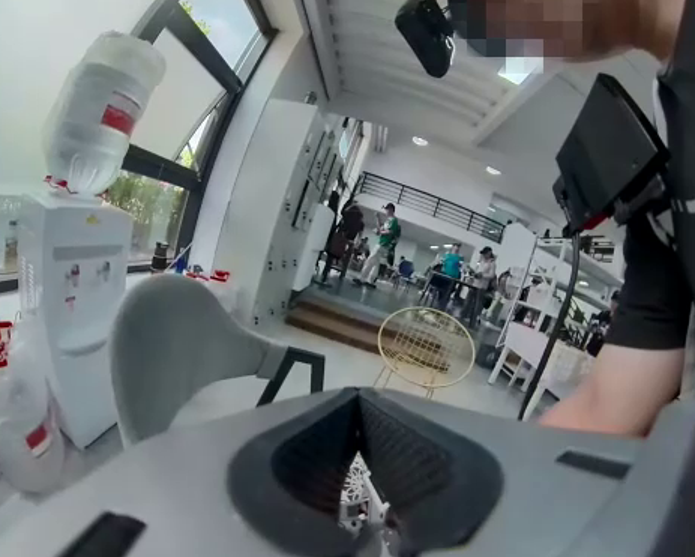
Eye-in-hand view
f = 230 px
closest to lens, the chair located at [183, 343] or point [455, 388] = the chair located at [183, 343]
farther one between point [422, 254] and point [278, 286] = point [422, 254]
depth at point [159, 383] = 1 ft
